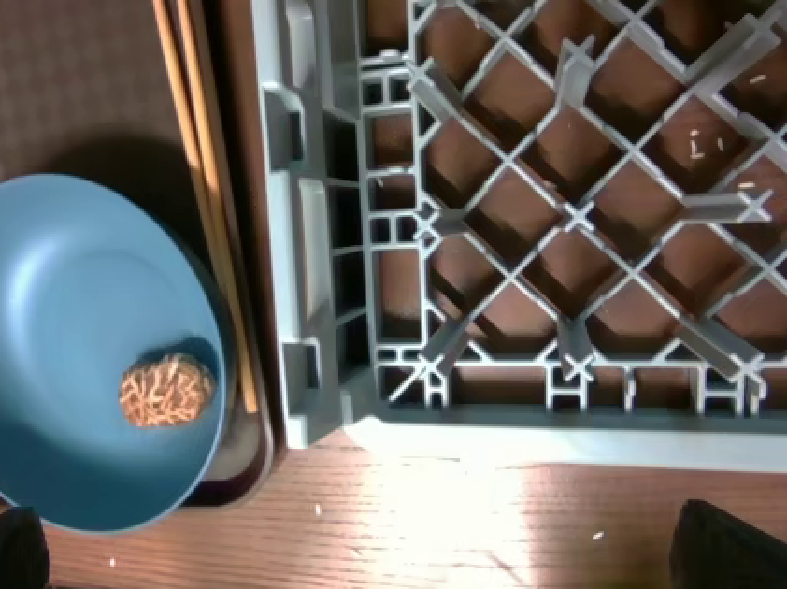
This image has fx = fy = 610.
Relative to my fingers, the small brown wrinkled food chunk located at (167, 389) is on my left.
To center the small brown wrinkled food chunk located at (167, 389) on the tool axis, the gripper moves 11 cm to the left and 10 cm down.
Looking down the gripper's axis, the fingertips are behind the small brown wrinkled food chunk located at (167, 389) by 22 cm.
